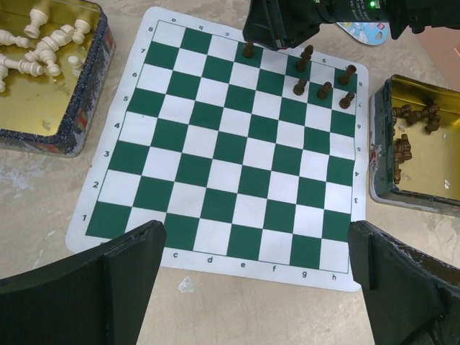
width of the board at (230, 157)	0.333 metres
